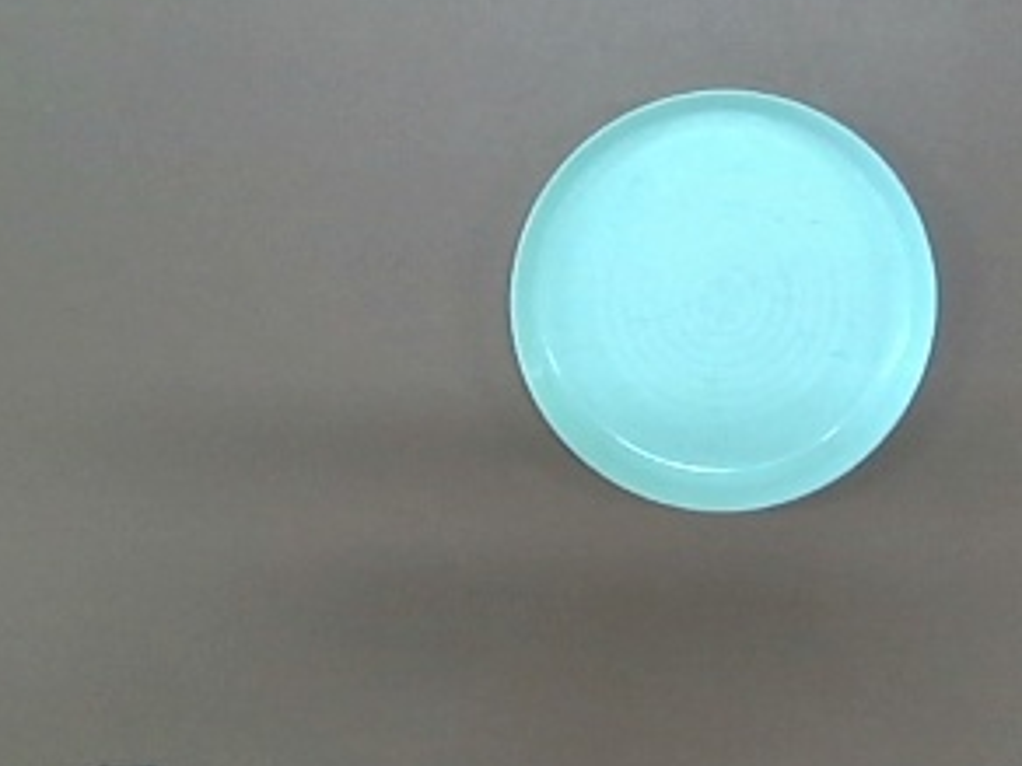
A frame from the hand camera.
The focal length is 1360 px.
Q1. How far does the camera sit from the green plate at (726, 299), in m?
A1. Approximately 0.605 m.

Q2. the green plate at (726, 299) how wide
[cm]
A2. Approximately 18.6 cm.

